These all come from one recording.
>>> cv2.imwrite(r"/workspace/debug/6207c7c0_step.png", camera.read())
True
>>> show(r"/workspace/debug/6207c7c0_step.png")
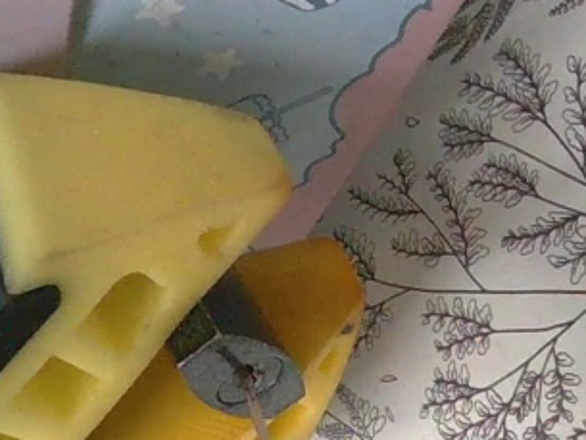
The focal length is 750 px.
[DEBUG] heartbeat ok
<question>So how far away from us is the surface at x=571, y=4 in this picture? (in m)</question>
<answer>roughly 0.151 meters</answer>
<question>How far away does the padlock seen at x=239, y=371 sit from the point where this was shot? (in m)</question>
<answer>roughly 0.107 meters</answer>
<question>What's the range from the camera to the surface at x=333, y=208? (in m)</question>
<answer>roughly 0.197 meters</answer>
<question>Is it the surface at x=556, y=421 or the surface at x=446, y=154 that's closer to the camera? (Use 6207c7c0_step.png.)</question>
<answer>the surface at x=556, y=421</answer>
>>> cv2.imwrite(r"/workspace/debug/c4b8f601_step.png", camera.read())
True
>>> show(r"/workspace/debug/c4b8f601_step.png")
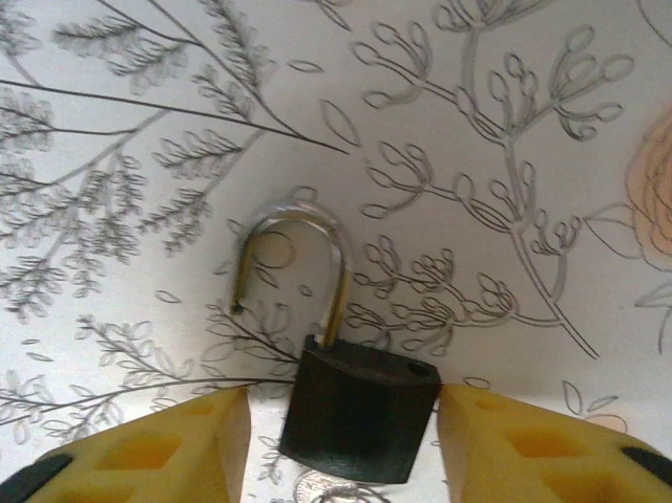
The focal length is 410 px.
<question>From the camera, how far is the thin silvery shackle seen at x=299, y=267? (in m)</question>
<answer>roughly 0.093 meters</answer>
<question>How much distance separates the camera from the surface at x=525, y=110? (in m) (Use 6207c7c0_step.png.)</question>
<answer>roughly 0.155 meters</answer>
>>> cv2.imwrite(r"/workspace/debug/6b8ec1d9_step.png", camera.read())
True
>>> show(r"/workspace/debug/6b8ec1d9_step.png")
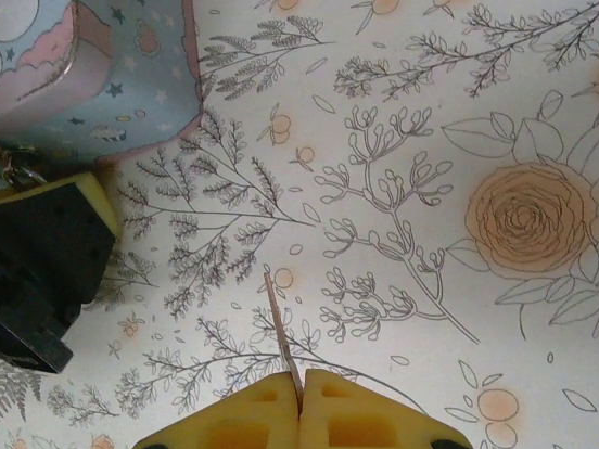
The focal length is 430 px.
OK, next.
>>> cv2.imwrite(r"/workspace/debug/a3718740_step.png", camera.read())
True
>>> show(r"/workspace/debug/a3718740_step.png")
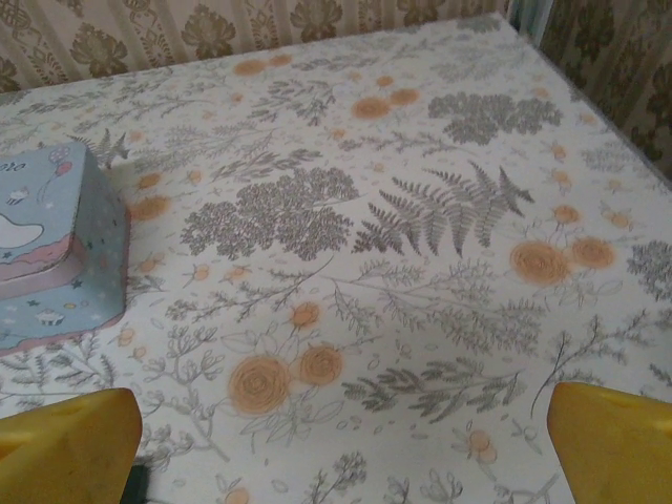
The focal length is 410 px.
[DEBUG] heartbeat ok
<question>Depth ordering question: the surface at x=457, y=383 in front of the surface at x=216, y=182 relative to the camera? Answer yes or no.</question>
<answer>yes</answer>
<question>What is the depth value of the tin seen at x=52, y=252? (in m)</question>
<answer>roughly 0.245 meters</answer>
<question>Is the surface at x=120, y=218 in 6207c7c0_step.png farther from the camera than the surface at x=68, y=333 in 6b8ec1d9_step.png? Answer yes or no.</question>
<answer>no</answer>
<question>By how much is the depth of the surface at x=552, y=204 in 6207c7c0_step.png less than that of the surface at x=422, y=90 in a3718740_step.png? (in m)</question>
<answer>0.305 meters</answer>
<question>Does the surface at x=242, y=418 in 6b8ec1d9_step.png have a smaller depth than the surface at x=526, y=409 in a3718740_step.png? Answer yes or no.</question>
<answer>yes</answer>
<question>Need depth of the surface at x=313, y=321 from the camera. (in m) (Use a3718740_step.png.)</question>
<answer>roughly 0.286 meters</answer>
